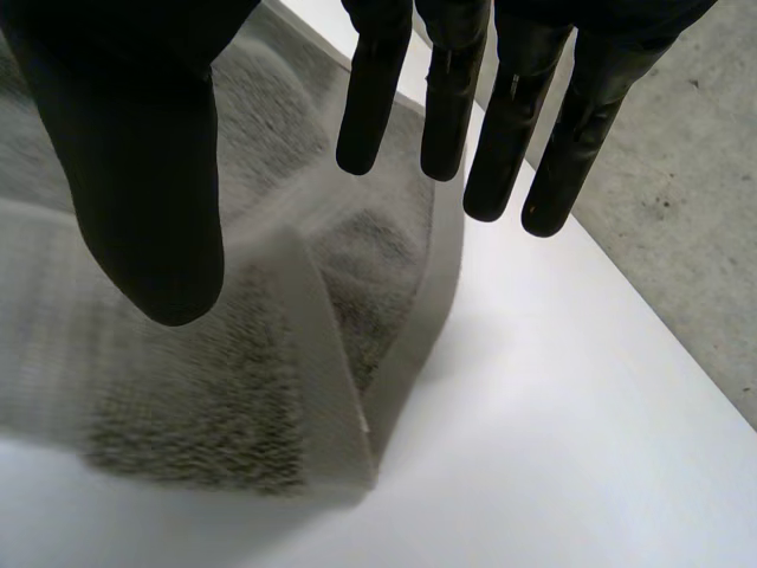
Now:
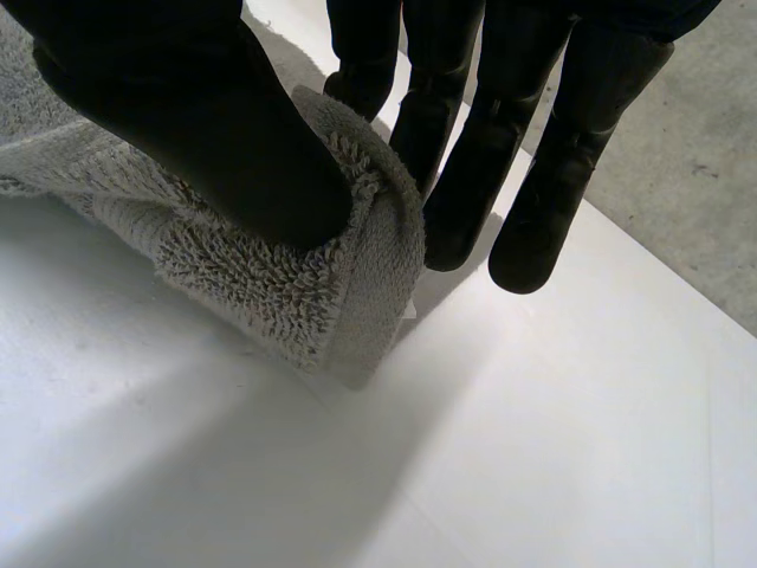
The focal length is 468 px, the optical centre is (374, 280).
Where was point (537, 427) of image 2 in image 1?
out of view
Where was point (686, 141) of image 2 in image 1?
out of view
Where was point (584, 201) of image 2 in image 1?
[685, 353]
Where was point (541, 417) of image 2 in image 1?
out of view
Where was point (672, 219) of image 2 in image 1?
out of view
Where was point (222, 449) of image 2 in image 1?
out of view
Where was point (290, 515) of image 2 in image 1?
out of view
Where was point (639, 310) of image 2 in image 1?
out of view
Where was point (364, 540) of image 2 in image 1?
out of view
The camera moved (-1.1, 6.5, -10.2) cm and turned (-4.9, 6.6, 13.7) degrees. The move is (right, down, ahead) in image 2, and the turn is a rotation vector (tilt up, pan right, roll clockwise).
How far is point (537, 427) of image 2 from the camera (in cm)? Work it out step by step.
Same point in image 1: out of view, so can't triangulate
Depth ≈ 23.8 cm
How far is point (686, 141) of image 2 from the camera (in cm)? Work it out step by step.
Same point in image 1: out of view, so can't triangulate
Depth ≈ 53.7 cm
